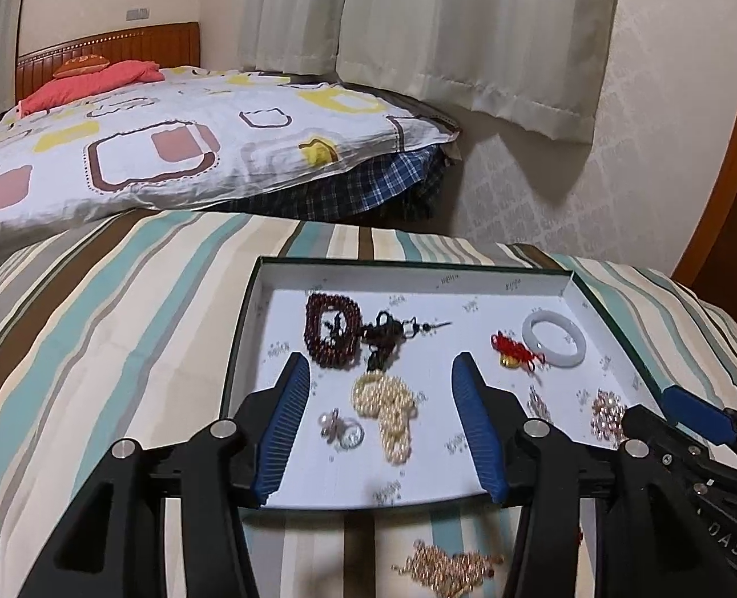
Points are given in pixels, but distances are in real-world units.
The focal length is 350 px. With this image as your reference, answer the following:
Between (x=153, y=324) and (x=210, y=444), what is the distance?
23.9 centimetres

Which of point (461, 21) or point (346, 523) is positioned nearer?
point (346, 523)

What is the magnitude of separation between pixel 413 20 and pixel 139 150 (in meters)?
0.75

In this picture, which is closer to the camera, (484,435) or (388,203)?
(484,435)

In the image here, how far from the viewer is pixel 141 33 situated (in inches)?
56.88

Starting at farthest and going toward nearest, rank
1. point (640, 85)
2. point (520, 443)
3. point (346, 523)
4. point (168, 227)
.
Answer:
point (640, 85)
point (168, 227)
point (346, 523)
point (520, 443)

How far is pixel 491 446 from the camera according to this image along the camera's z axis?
75mm

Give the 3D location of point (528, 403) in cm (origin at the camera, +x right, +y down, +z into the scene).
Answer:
(12.2, 8.3, 24.3)

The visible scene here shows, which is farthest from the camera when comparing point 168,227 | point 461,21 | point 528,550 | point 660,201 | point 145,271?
point 461,21

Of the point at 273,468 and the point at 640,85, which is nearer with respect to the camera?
the point at 273,468

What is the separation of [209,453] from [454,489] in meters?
0.17

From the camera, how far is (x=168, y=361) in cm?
23.3

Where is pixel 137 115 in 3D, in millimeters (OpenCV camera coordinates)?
(-581, -440, 644)

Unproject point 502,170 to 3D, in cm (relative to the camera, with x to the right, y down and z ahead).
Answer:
(36.7, -35.2, 87.3)

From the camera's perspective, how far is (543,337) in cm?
30.6

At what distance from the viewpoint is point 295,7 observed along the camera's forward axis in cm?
92.7

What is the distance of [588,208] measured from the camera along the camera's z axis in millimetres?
745

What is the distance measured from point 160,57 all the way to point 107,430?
256.7 centimetres

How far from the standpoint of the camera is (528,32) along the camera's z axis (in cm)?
57.2

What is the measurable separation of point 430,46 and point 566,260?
652mm

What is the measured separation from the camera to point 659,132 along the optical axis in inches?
20.74

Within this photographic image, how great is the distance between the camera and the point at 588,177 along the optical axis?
70.9 centimetres

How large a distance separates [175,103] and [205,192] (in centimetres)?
51.3
